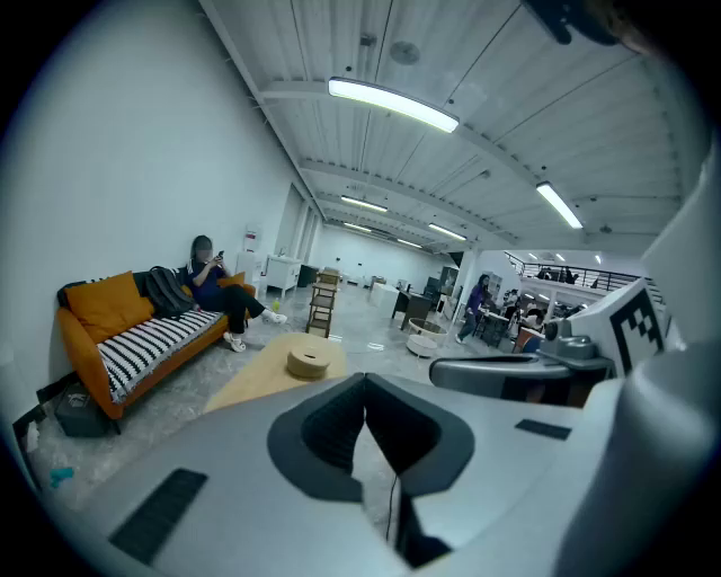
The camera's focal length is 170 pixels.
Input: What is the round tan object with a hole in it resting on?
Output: a light wooden tabletop
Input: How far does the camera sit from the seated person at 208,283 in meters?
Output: 1.34m
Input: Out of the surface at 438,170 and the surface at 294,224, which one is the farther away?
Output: The surface at 294,224
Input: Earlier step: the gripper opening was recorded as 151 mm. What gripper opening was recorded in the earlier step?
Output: 151 mm
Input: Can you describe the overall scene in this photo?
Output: This is a wide fisheye view of a large indoor space with white walls, a ribbed ceiling and long ceiling lights. An orange sofa stands on the left with a person sitting on it, and desks and other furniture fill the background. The dark jaws of a gripper are in the foreground.
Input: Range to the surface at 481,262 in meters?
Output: 4.48m
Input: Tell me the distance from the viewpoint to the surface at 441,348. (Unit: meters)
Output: 2.78m
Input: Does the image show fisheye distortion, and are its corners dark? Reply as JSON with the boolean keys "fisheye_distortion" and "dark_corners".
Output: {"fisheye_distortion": true, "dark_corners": true}
